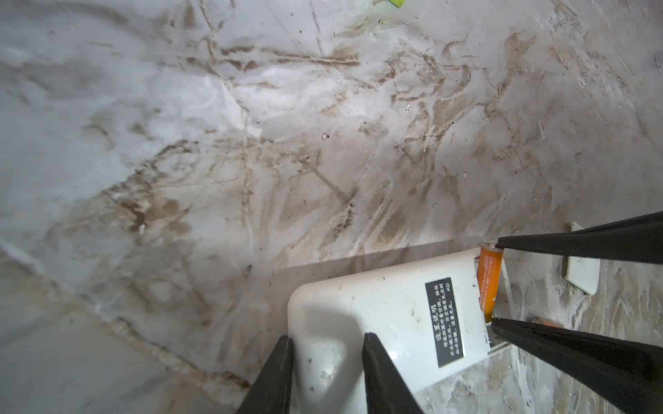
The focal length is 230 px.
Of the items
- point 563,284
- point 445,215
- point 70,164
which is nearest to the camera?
point 70,164

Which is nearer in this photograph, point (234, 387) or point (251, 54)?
point (234, 387)

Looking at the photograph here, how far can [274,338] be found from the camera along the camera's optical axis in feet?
0.340

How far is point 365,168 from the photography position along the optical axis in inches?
5.25

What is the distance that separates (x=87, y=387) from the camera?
8.1cm

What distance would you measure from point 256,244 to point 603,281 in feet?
0.958

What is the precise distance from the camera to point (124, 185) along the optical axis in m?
0.093

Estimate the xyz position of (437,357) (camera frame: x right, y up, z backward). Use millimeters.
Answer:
(52, -62, -110)

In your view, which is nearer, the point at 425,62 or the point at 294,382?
the point at 294,382

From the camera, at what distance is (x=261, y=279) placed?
10.5 cm

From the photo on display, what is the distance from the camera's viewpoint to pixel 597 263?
191mm

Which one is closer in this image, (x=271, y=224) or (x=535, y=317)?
(x=271, y=224)

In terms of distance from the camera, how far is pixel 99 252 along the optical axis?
0.286ft

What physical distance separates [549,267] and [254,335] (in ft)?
0.715

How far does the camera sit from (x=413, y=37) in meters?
0.164

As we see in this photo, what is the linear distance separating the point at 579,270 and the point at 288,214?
0.764 feet

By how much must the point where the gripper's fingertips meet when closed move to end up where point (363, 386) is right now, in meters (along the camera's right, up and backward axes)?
(0.016, -0.014, -0.001)

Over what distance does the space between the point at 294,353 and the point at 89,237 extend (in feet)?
0.287

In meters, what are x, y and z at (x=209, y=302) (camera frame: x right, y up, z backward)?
(-0.049, -0.033, -0.097)

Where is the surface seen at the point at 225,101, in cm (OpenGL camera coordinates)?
(-4.8, 5.2, -11.2)

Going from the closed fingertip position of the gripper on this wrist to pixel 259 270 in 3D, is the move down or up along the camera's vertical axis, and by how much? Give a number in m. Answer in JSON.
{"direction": "up", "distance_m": 0.028}

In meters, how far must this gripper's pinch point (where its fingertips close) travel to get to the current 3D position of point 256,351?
0.030

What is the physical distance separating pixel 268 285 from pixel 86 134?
0.091 m

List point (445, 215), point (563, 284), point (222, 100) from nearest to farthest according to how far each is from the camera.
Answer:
1. point (222, 100)
2. point (445, 215)
3. point (563, 284)

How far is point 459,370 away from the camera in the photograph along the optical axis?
0.375 ft

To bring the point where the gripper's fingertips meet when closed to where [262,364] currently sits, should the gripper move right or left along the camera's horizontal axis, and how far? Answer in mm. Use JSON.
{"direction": "left", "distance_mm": 27}

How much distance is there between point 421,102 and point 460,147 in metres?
0.041
